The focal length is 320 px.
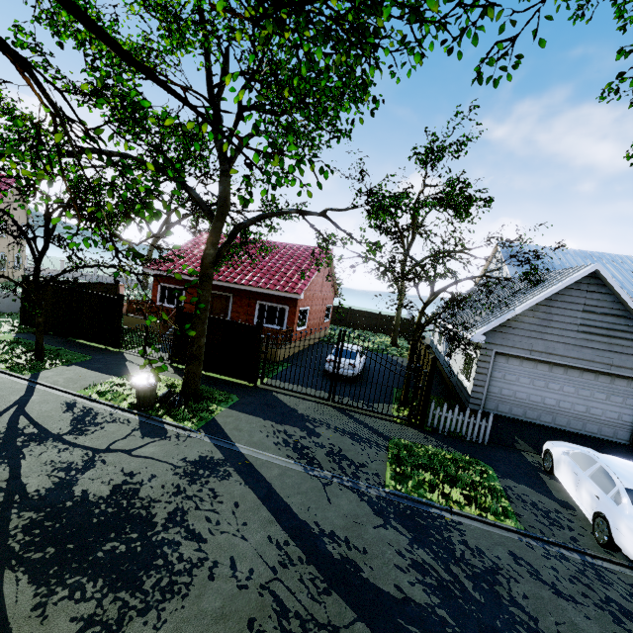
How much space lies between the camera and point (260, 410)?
10.8 metres

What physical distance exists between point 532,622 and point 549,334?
31.6 ft

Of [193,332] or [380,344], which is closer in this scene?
[193,332]

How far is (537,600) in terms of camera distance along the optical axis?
17.5ft

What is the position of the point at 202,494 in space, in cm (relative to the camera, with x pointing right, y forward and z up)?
(-237, 655, -368)

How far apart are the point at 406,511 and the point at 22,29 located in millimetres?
13025

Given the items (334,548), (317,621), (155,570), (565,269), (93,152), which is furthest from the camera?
(565,269)

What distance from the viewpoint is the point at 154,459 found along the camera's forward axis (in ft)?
24.4

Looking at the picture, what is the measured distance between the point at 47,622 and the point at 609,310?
16.1 metres

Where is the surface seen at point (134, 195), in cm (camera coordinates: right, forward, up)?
(-293, 509, 195)

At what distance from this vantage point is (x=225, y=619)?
168 inches

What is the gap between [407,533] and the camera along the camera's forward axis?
638cm

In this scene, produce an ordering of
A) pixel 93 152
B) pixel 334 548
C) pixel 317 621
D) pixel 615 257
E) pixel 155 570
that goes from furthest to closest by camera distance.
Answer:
pixel 615 257, pixel 93 152, pixel 334 548, pixel 155 570, pixel 317 621

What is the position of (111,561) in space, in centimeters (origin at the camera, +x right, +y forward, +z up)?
(-313, 482, -373)

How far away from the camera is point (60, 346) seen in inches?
553

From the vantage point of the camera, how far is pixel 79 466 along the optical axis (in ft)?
22.3

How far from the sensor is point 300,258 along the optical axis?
20.9 m

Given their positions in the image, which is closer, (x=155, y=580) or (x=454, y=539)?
(x=155, y=580)

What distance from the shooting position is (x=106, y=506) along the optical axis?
5.82 meters

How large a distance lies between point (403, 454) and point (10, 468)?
9201 millimetres

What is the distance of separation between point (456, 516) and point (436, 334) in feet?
66.9

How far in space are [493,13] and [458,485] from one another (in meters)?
9.16
